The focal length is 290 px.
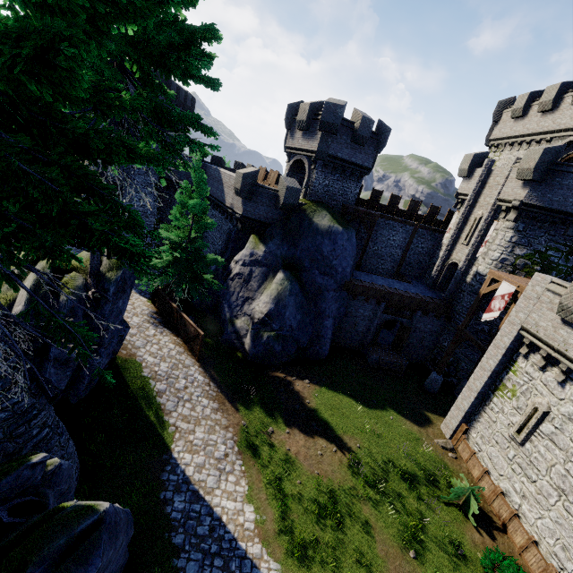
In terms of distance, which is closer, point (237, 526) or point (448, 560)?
point (237, 526)

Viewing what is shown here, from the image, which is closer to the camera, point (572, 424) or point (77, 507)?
point (77, 507)

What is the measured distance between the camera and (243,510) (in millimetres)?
11344

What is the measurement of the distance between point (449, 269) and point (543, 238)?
7.29 meters

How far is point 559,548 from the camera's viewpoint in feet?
37.1

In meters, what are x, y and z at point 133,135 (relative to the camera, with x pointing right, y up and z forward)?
(-4.21, 4.16, 7.91)

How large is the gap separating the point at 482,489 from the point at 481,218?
18341 mm

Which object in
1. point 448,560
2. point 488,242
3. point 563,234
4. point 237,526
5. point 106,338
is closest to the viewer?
point 106,338

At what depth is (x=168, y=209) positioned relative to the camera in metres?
32.7

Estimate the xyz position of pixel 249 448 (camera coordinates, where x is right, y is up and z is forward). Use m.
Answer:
(-1.78, -7.79, 13.73)

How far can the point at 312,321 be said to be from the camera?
68.8ft

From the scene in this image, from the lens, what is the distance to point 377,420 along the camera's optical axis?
17.4m

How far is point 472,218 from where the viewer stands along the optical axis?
76.9 feet

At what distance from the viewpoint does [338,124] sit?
20.0m

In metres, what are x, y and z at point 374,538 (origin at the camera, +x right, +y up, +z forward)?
(3.58, -10.22, 11.62)

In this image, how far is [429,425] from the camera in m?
18.2

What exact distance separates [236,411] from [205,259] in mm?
10034

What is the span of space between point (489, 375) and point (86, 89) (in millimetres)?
19657

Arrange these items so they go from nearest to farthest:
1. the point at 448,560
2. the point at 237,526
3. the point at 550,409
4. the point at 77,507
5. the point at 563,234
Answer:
the point at 77,507 → the point at 237,526 → the point at 448,560 → the point at 550,409 → the point at 563,234

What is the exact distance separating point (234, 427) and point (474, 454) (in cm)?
1324

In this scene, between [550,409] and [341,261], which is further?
[341,261]

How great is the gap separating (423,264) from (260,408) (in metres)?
22.0

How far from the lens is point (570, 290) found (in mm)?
12078
